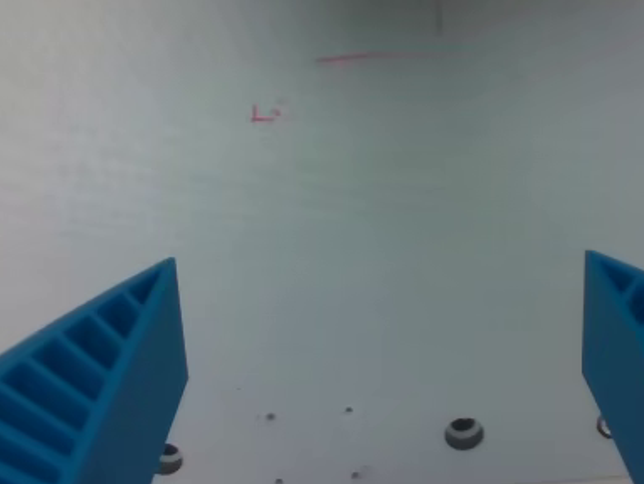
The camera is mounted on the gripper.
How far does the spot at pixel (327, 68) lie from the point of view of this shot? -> Roughly 40.8 centimetres
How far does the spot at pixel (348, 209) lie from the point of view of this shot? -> Roughly 43.3 centimetres
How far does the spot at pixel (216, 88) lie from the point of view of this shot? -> Roughly 41.2 centimetres
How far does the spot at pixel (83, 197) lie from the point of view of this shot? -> Roughly 43.4 centimetres
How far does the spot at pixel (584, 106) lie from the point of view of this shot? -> Roughly 41.1 centimetres
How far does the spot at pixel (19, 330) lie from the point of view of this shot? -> Roughly 46.2 centimetres
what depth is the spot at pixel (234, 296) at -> Roughly 45.2 centimetres
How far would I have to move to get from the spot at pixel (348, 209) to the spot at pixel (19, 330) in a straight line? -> Roughly 15.7 centimetres
